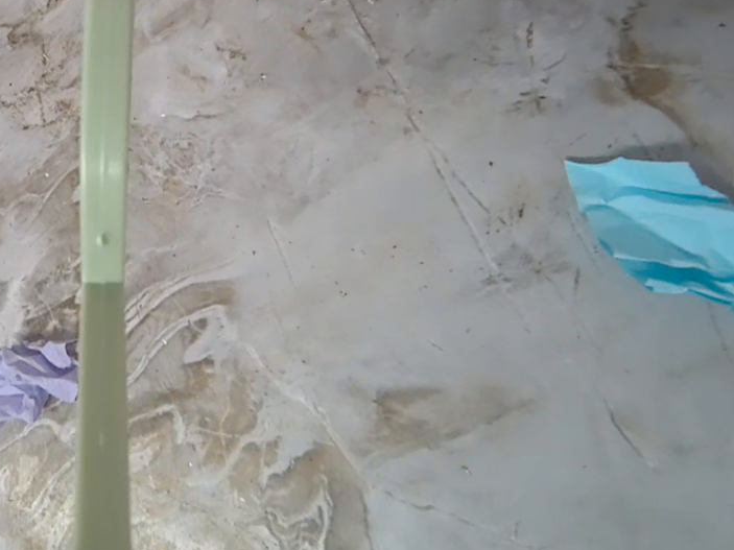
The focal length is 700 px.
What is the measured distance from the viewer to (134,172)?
326 mm

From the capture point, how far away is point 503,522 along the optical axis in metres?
0.311

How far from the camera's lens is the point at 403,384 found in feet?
1.032

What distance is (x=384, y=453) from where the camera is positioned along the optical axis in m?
0.314

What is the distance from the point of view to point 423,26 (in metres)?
0.316

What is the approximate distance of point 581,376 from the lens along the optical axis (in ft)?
1.016

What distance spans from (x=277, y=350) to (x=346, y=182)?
7.4cm

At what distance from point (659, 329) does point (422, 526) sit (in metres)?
0.109

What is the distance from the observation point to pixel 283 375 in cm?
31.8

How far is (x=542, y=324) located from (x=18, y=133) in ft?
0.827

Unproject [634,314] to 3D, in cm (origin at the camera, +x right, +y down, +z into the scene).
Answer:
(8.8, 1.2, 30.9)

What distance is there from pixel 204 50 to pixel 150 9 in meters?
0.036

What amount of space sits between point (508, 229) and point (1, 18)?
266 millimetres

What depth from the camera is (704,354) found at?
1.008 feet

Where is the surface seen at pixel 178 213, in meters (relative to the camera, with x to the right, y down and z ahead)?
(-0.086, -0.026, 0.324)

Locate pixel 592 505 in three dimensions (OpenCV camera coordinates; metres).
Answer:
(0.073, 0.076, 0.308)

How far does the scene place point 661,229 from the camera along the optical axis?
0.301m

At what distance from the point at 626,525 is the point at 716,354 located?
0.064 metres

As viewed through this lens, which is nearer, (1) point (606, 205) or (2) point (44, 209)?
(1) point (606, 205)
